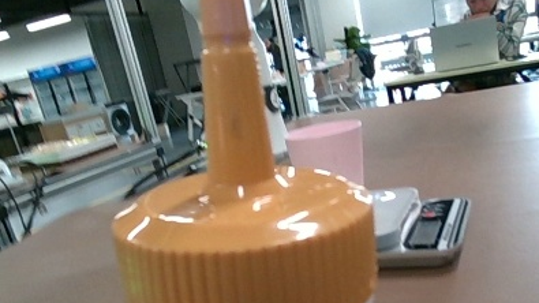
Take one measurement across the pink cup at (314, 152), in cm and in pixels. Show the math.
Physical size ≈ 6.9 cm
Edges: (288, 152), (362, 152)
Size in pixels = 362 − 288 = 74 px
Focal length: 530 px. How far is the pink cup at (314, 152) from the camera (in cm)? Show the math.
Distance from the camera = focal length × physical size ÷ size in pixels = 530 × 6.9 ÷ 74 = 49.4 cm
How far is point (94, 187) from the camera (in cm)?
181.8
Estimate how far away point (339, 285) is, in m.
0.098
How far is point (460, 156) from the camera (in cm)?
82.1
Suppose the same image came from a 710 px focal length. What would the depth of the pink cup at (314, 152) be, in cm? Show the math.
Distance from the camera = focal length × physical size ÷ size in pixels = 710 × 6.9 ÷ 74 = 66.2 cm
